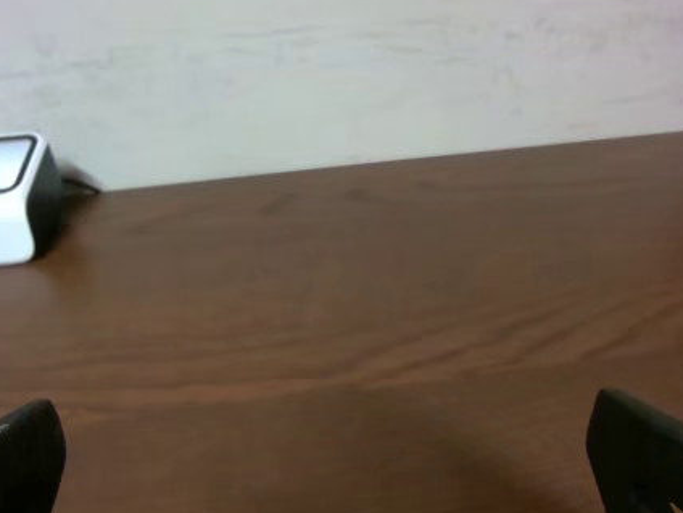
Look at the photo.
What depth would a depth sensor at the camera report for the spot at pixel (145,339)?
36.7 cm

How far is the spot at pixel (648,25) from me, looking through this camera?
57.8 cm

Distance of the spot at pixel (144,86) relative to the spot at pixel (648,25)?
54.5 cm

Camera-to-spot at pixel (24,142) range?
48.6 cm

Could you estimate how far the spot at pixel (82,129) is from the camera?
55.0 cm

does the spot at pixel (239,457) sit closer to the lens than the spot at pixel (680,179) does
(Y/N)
Y

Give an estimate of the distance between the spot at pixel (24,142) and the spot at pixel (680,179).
65.0 cm

